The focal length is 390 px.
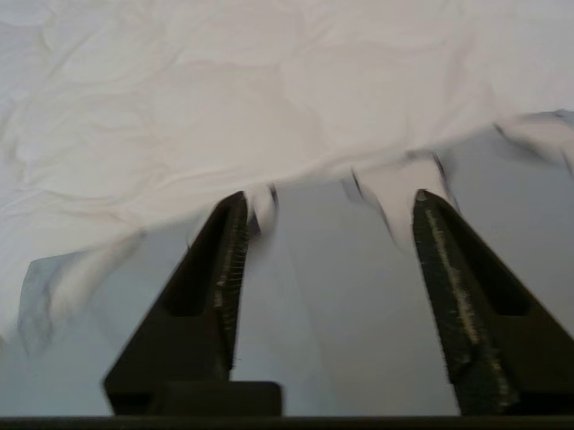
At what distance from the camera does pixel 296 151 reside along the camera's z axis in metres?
0.479

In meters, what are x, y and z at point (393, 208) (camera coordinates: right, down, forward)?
(0.115, -0.007, 0.415)

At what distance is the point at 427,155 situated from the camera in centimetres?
44.1

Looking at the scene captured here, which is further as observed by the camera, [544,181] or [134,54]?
[134,54]

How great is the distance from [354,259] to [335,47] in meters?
0.338

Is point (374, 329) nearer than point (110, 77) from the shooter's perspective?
Yes

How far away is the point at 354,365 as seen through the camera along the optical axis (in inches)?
13.57

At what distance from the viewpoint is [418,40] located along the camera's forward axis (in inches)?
21.20

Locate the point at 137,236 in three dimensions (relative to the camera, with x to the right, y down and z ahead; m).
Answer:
(-0.176, 0.026, 0.457)

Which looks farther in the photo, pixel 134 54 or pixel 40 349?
pixel 134 54

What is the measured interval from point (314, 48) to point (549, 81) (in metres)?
0.315

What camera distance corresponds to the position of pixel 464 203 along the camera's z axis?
40.2cm

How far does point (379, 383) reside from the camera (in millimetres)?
334

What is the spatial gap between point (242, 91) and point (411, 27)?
0.265 meters

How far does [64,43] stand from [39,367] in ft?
1.829

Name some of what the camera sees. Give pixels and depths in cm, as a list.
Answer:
- pillow [335,310]: 37.2 cm

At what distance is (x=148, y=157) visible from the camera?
0.517 metres

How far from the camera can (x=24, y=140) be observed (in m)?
0.576
